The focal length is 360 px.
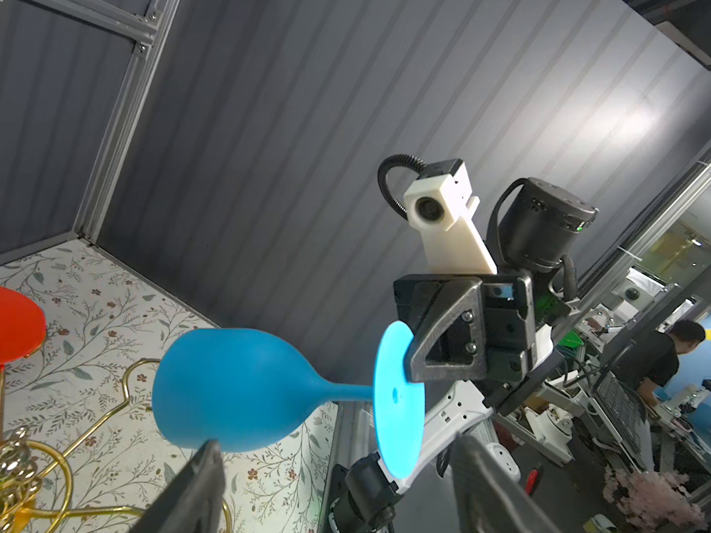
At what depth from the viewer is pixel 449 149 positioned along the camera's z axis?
0.714 meters

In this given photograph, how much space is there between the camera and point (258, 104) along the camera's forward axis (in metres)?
0.714

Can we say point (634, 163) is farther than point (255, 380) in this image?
Yes

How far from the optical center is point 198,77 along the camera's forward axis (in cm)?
70.8

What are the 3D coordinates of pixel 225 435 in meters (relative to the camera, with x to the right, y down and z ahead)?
(-0.080, 0.096, 0.216)

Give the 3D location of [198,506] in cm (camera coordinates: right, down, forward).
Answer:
(-3.4, 4.8, 7.6)

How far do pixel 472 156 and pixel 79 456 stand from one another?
79.6 cm

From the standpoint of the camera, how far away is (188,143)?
2.466ft

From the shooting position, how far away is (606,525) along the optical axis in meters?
2.573

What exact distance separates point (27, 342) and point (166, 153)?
62.0cm

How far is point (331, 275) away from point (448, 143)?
365mm

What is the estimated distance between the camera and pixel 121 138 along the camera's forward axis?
748 mm

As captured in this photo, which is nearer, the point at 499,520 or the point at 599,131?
the point at 499,520

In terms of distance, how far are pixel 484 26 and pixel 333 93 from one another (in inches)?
11.54

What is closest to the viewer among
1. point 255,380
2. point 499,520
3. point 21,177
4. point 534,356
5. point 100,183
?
point 499,520

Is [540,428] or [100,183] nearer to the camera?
[100,183]

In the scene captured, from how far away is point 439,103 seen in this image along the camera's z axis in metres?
0.688

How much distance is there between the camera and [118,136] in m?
0.745

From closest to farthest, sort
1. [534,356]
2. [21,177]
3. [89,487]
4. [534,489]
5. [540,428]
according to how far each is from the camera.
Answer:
[534,356] < [89,487] < [21,177] < [534,489] < [540,428]

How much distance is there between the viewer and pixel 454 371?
0.816ft

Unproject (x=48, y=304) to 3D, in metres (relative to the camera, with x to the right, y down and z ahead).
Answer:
(-0.553, 0.063, 0.613)

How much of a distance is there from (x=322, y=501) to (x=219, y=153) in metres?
0.676

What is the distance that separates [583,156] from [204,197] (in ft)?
2.582
